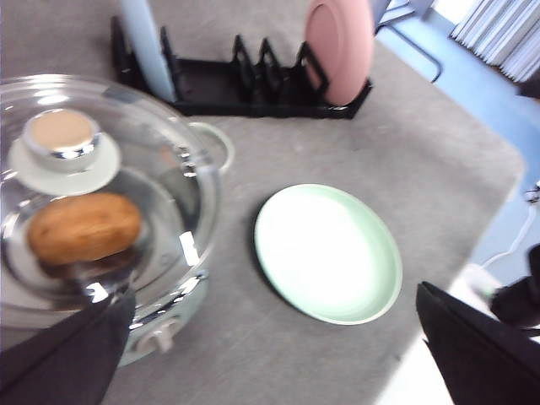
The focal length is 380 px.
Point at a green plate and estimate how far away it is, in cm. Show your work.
Pixel: (329, 255)
Edges: (271, 197), (385, 311)
Apparent size = sqrt((385 - 271)^2 + (311 - 197)^2) = 161 px
Actual size ≈ 20.8 cm
Depth = focal length * actual size / apparent size = 380 * 20.8 / 161 = 49.1 cm
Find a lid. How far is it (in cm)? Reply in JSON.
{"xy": [81, 137], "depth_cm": 27.0}
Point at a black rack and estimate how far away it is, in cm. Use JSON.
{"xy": [239, 86], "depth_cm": 66.5}
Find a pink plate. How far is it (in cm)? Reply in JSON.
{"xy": [340, 24], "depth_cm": 58.2}
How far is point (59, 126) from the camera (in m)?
0.270
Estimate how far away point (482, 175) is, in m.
0.760
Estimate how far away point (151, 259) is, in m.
0.414
